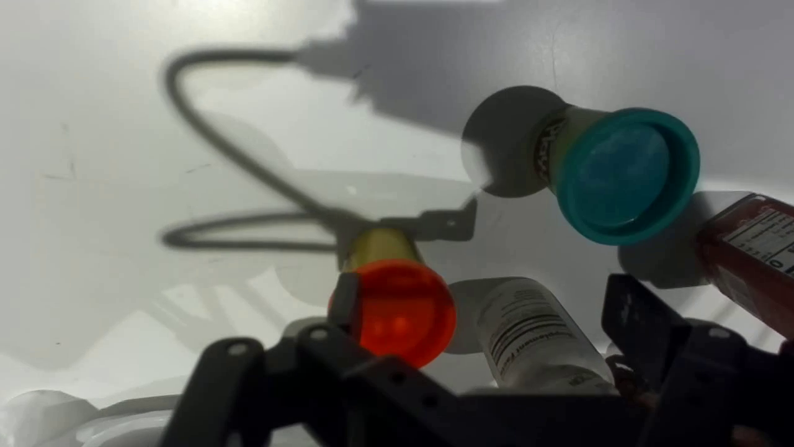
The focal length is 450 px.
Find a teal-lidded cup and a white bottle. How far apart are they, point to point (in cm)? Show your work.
Teal-lidded cup: at (613, 159), depth ~ 16.4 cm
White bottle: at (544, 357), depth ~ 18.6 cm
Offset across the image ~ 8.0 cm
Depth offset = 18.6 - 16.4 = 2.2 cm
Straight-line distance = sqrt(offset across the image**2 + depth offset**2) = sqrt(8.0**2 + 2.2**2) = 8.3 cm
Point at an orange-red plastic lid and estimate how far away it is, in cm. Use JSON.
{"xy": [404, 292], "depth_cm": 17.4}
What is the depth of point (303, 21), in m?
0.181
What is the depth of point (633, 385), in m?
0.246
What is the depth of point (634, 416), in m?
0.089
